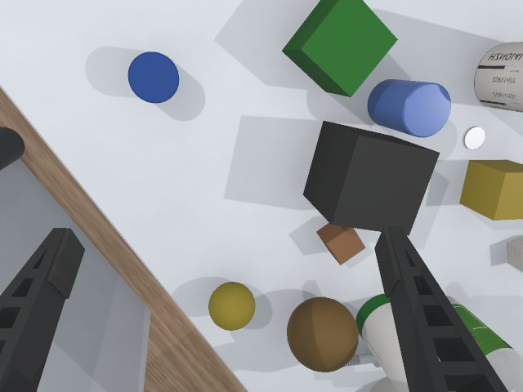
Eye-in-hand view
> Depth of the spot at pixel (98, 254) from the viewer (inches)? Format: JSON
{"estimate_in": 42.2}
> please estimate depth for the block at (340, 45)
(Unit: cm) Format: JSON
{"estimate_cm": 24.3}
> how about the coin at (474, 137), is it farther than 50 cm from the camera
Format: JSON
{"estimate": false}
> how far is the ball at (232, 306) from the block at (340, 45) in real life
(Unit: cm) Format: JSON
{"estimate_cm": 20.8}
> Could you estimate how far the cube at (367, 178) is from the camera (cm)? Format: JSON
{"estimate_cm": 26.0}
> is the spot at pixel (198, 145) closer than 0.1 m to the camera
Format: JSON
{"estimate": false}
